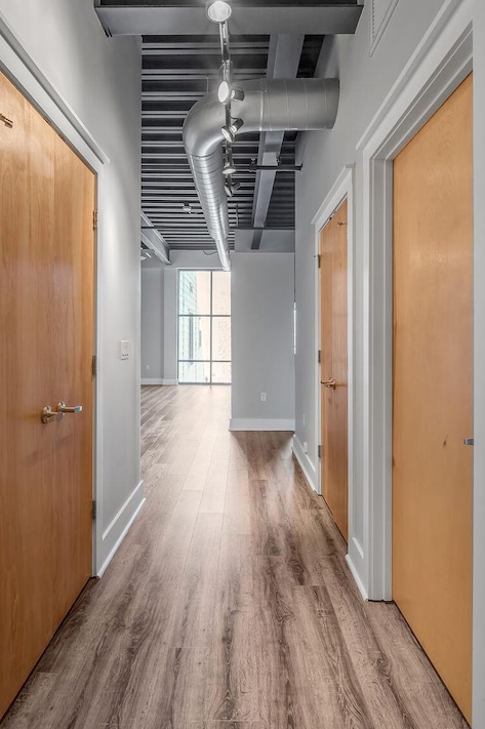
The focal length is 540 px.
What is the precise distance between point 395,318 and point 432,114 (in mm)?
837

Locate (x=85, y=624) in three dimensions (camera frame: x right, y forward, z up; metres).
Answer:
(-0.66, 2.29, -1.09)

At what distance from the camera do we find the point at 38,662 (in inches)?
79.3

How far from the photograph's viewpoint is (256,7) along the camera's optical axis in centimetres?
252

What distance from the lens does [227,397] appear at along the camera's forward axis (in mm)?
11270

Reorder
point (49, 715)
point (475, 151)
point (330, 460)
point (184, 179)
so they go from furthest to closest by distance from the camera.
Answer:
1. point (184, 179)
2. point (330, 460)
3. point (49, 715)
4. point (475, 151)

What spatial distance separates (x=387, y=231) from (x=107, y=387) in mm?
1631

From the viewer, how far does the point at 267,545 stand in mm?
3193

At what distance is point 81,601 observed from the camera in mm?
2494

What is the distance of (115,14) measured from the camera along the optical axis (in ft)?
8.44

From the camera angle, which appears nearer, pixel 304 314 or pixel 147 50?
pixel 147 50

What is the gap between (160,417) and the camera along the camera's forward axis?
8.34 m

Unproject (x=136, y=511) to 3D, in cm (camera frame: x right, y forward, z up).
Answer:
(-72, 369, -99)

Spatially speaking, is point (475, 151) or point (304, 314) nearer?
point (475, 151)

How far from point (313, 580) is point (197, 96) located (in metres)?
3.62

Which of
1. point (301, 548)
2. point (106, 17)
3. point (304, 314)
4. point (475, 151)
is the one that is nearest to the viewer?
point (475, 151)

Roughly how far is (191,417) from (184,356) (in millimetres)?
5567

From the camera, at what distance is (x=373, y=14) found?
2.27m

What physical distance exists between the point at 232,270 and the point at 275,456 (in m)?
2.85

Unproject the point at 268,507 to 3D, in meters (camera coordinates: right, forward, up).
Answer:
(0.18, 3.94, -1.02)

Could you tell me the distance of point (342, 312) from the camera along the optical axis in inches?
127

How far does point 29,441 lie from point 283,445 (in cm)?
469

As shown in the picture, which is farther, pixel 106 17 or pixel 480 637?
pixel 106 17
